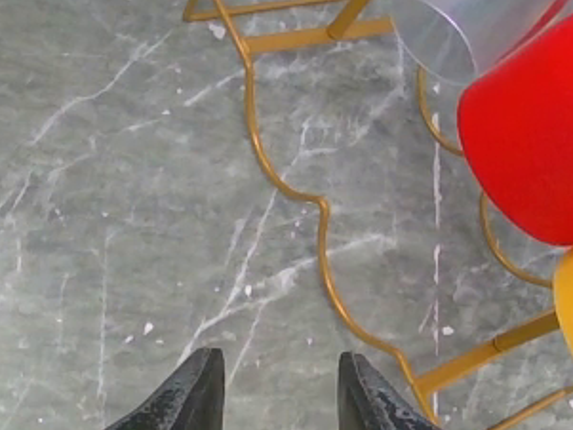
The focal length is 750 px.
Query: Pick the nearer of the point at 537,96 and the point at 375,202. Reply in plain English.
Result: The point at 537,96 is nearer the lens.
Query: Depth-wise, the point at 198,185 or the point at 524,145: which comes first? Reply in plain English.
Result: The point at 524,145 is nearer.
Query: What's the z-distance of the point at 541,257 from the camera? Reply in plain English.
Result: The depth is 22.2 inches.
